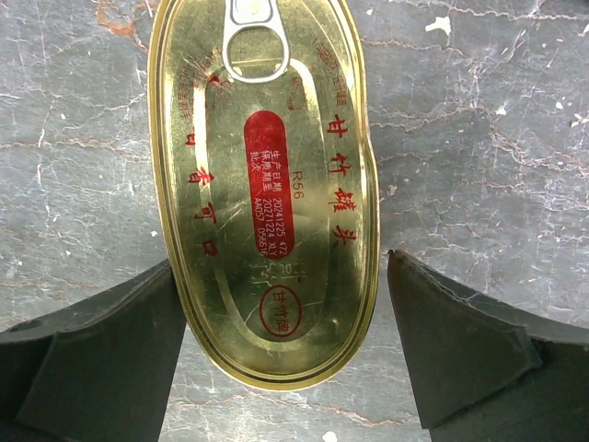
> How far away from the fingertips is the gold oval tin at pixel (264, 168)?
about 1.9 inches
